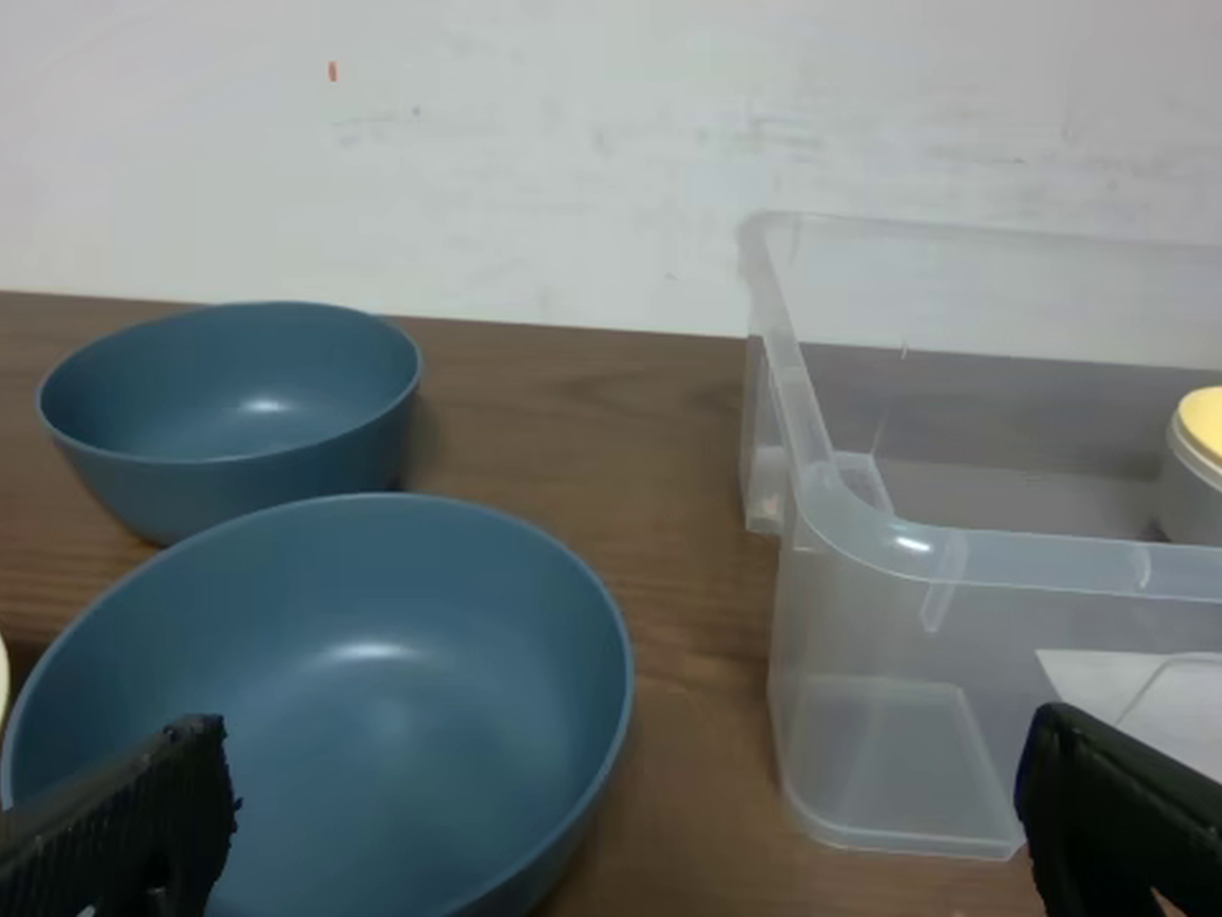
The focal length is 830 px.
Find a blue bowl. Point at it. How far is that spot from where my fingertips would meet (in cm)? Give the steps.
Where the fingertips would meet: at (601, 753), depth: about 9.5 cm
Blue bowl: at (227, 411), depth: about 46.1 cm
Ahead = object depth - fingertip depth = 46.1 - 9.5 = 36.6 cm
Right of the fingertips: about -21.3 cm
Down from the fingertips: about -6.1 cm
Distance = sqrt(ahead^2 + right^2 + down^2) = sqrt(36.6^2 + (-21.3)^2 + (-6.1)^2) = 42.8 cm
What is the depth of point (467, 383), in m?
0.53
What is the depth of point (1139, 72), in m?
0.51
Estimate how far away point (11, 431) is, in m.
0.45
